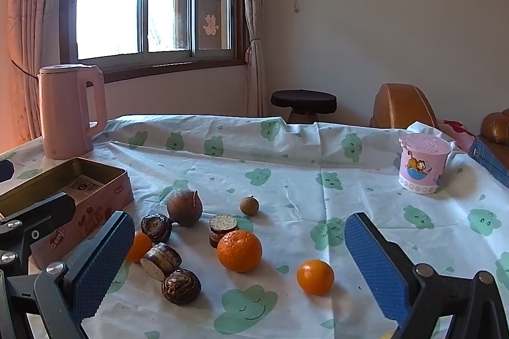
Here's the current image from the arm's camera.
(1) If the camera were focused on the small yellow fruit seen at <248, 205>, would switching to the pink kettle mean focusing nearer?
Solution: no
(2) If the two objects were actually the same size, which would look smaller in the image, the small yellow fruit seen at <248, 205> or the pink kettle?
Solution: the pink kettle
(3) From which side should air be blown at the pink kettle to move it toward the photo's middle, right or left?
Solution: left
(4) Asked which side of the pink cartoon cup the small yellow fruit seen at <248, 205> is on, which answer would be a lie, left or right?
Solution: right
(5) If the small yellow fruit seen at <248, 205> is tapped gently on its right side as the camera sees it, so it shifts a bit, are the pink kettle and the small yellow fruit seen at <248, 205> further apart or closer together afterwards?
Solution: closer together
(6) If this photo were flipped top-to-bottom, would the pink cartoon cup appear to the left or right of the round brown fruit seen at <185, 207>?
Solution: right
